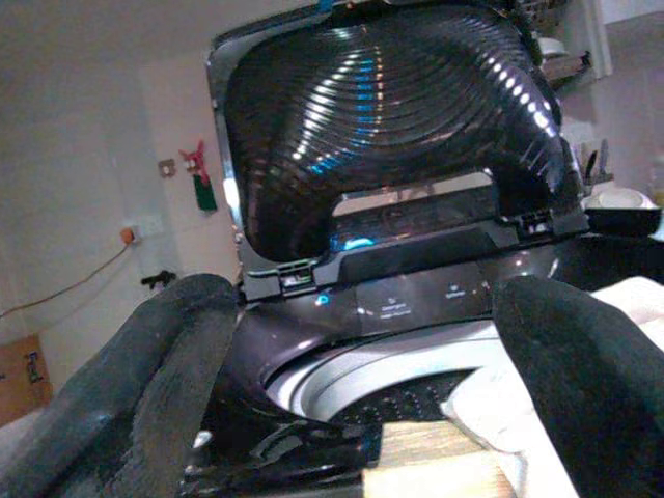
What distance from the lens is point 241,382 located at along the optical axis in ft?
1.368

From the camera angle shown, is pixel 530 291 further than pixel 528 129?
No

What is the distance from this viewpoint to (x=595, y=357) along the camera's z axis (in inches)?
2.64

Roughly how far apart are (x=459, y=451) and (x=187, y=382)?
16.1 cm

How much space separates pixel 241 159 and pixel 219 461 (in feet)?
1.393

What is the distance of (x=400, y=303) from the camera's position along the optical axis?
604 millimetres

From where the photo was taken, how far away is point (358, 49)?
57.5 cm

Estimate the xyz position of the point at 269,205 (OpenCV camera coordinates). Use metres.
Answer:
(-0.089, -0.061, 0.570)

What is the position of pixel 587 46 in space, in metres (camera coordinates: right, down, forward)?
(0.692, -0.564, 1.151)

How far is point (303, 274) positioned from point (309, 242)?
0.047 m

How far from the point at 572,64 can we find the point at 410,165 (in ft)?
3.019

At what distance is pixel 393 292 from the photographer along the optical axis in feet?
1.977

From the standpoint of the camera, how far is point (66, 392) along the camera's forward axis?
6.0cm

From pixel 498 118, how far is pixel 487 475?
48.2 centimetres

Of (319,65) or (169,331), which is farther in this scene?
(319,65)

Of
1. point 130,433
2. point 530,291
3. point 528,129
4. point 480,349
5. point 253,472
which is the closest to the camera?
point 130,433

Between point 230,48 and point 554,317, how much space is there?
644 millimetres

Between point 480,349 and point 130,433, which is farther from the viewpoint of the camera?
point 480,349

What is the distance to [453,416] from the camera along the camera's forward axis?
226 millimetres

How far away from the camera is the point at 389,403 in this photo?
0.660 m

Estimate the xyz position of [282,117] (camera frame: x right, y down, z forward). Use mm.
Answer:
(-71, -180, 568)

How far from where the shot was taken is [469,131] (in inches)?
21.75

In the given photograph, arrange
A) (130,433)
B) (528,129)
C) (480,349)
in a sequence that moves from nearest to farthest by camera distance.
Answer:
(130,433), (528,129), (480,349)
